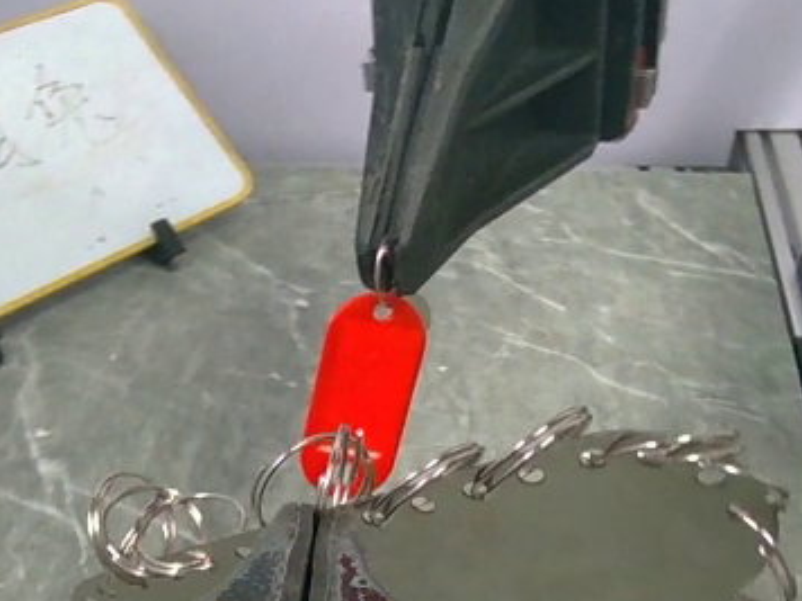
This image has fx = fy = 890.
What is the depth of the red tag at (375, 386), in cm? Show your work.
Physical size: about 2.1 cm
Edge pixels: (319, 372), (413, 396)
Size in pixels = sqrt((413 - 319)^2 + (396 - 372)^2) = 97 px
Distance = focal length * physical size / size in pixels = 890 * 2.1 / 97 = 19.3 cm
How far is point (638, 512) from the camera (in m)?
0.16
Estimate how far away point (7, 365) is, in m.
0.60
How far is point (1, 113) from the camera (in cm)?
64.5
